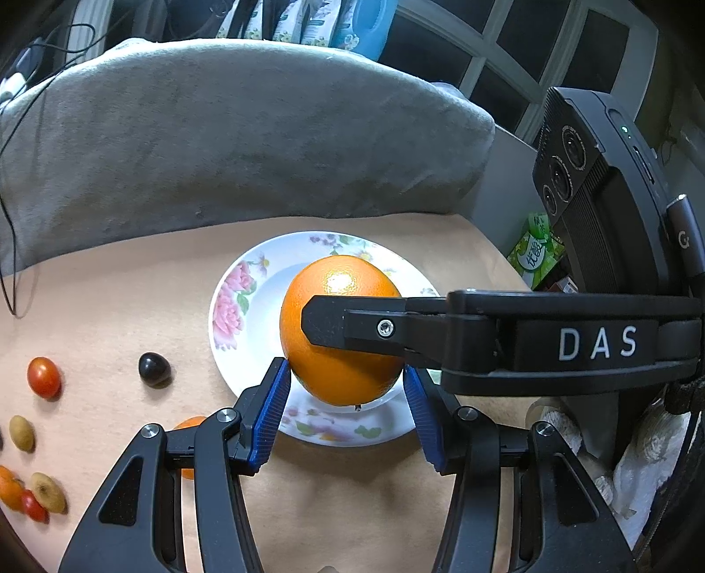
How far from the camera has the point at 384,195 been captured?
324mm

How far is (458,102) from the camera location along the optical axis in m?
0.250

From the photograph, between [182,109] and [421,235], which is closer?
[182,109]

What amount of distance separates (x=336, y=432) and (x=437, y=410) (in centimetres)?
8.1

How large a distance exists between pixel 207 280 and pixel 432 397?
0.199 meters

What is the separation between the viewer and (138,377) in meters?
0.139

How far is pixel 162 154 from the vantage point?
0.170m

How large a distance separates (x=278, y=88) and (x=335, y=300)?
0.653ft

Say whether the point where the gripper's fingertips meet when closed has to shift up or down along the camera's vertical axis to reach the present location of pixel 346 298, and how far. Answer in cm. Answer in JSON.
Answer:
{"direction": "up", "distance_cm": 3.3}

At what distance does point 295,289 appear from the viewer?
0.389 feet

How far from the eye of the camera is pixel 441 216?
389mm

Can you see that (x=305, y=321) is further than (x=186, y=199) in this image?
No

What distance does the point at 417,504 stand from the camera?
131 mm

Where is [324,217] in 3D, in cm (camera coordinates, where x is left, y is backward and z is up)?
(2.8, -31.7, 9.0)

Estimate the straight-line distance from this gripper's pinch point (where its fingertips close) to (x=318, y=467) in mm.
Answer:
75

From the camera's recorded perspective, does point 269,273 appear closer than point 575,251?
No

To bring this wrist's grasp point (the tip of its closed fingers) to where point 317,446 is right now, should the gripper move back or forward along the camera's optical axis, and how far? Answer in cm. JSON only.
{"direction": "forward", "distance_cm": 1.9}

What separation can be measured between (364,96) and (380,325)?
9.31 inches

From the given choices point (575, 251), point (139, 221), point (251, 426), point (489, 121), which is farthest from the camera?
point (489, 121)

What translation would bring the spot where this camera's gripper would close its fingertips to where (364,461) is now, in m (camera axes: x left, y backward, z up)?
(-0.011, -0.017, -0.072)

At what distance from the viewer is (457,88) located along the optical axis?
973 mm

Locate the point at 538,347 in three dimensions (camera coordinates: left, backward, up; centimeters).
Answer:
(-3.6, -4.1, -1.0)

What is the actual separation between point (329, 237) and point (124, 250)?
0.208m

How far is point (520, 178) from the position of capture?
1.394ft

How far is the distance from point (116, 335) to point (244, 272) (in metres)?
0.118

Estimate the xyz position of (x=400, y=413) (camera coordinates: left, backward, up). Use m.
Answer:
(-0.033, -0.155, -0.075)

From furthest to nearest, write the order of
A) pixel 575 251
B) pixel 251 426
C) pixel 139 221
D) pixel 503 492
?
pixel 139 221
pixel 503 492
pixel 575 251
pixel 251 426
